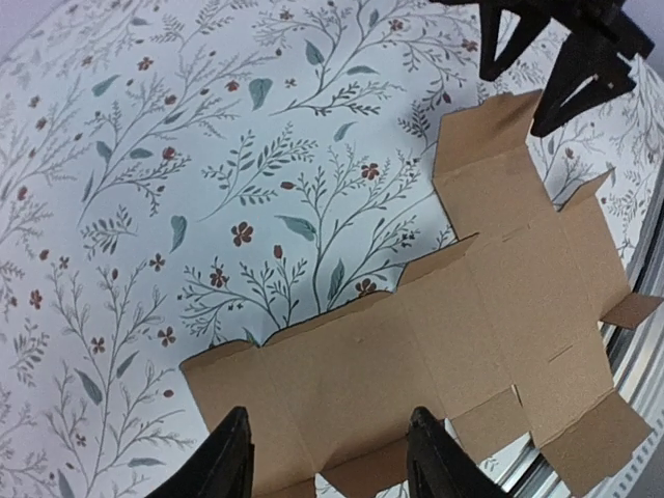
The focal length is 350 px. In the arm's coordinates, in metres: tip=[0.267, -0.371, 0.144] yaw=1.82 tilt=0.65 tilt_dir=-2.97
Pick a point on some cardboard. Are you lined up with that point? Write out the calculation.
Cardboard: at (485, 337)
Spot straight below the gripper: (318, 365)
Offset right in the image ≈ 0.122 m
Offset up in the image ≈ 0.014 m
Image right, in the arm's axes = (cos(yaw), sin(yaw)) = (cos(1.82), sin(1.82)) = (-0.247, 0.969)
Image up, in the arm's axes = (-sin(yaw), cos(yaw)) = (-0.969, -0.247)
Move = offset right × image right + offset up × image up = 0.122 × (-0.247, 0.969) + 0.014 × (-0.969, -0.247) = (-0.044, 0.115) m
New position = tip + move = (0.267, -0.371) + (-0.044, 0.115) = (0.223, -0.256) m
Distance to move = √((-0.044)² + 0.115²) = 0.123 m
Lined up (within 0.02 m)? 0.123 ≥ 0.02, so no
